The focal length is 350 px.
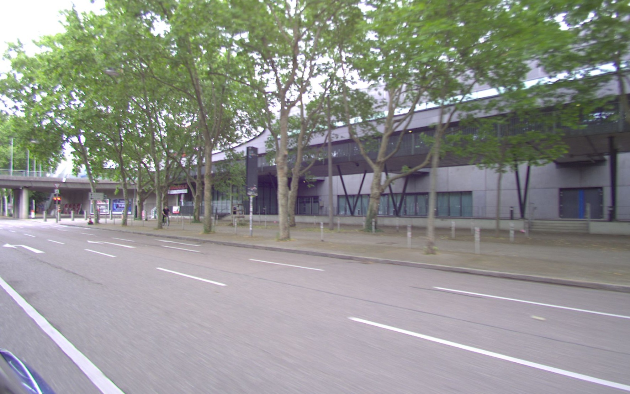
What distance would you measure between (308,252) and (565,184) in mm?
27767

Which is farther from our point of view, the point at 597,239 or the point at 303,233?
the point at 303,233

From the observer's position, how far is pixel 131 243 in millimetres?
15915

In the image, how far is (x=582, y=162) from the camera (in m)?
29.8

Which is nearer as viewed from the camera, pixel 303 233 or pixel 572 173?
pixel 303 233

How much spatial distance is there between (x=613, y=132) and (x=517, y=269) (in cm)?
1652

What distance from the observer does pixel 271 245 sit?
1558cm

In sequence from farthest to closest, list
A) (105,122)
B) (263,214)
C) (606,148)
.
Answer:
(263,214), (105,122), (606,148)

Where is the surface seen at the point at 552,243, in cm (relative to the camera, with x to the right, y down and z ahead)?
(985, 190, 1472)

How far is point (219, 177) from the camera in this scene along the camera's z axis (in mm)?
37793

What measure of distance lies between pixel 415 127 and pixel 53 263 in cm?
3434

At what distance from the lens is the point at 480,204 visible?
115ft

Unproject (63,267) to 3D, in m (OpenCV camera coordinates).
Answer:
(-6.27, 1.71, 8.81)

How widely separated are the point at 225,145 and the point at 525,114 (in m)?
31.2

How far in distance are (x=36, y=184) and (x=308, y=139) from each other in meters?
54.4

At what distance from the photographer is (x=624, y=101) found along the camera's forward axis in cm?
1584

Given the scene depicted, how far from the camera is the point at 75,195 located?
69239 mm

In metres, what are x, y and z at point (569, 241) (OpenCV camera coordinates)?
(11.00, 1.88, 15.40)

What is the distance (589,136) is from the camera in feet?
68.2

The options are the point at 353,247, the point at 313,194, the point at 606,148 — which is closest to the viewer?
the point at 353,247

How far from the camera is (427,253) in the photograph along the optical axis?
1174 centimetres

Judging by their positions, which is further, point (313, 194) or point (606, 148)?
point (313, 194)

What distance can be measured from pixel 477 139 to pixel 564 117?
457cm
